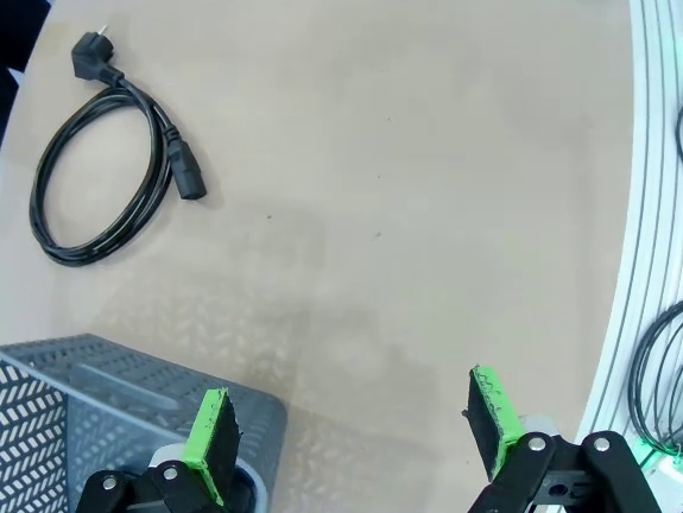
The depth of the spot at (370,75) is 12.5 inches.
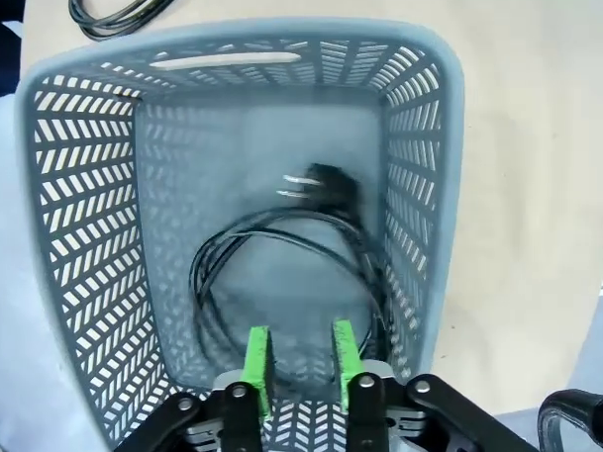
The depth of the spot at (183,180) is 10.8 inches.
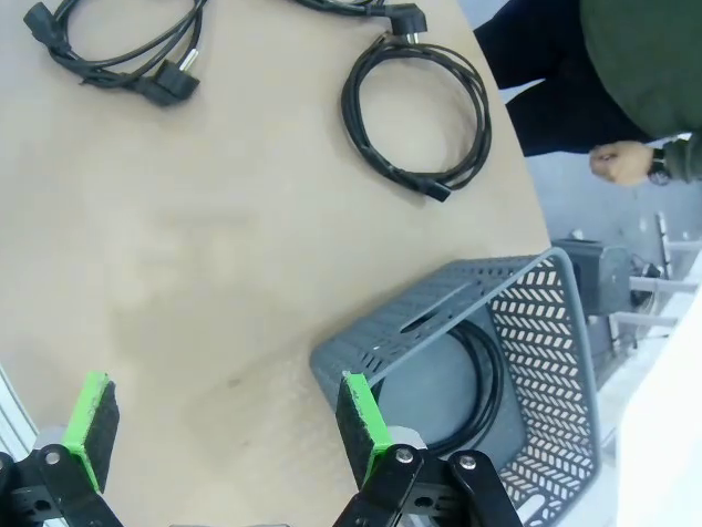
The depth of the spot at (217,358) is 12.7 inches.
